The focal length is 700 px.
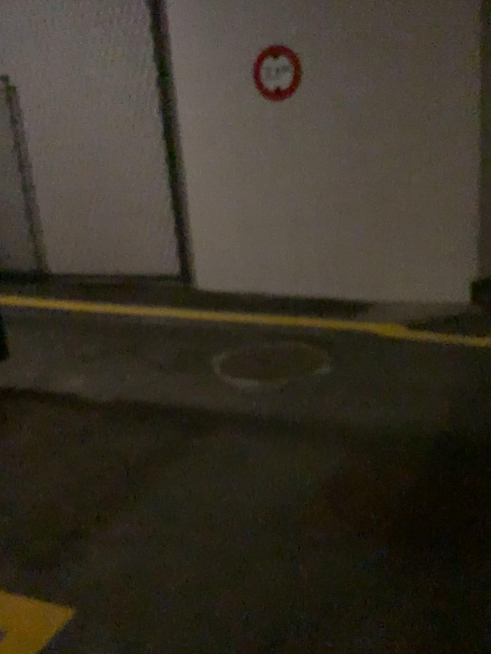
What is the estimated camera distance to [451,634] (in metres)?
2.03

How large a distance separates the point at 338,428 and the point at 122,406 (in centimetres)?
124

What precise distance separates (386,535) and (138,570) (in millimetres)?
910

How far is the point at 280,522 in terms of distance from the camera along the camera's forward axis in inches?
106

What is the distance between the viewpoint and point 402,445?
3.25 metres

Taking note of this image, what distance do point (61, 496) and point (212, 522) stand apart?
2.36 ft

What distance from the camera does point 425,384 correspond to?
394 cm

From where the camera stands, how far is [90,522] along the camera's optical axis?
2.78m

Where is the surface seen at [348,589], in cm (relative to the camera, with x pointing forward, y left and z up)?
(227, -34, -87)

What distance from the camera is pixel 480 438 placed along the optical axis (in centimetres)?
325

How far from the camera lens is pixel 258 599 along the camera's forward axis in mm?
2255

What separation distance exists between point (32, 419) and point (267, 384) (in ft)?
4.37

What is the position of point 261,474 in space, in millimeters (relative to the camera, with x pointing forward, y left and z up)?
(3080, -70, -654)

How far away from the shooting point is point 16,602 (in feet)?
7.68

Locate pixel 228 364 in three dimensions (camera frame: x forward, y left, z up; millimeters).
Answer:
(4457, 105, -243)

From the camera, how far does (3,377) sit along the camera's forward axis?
14.8 feet
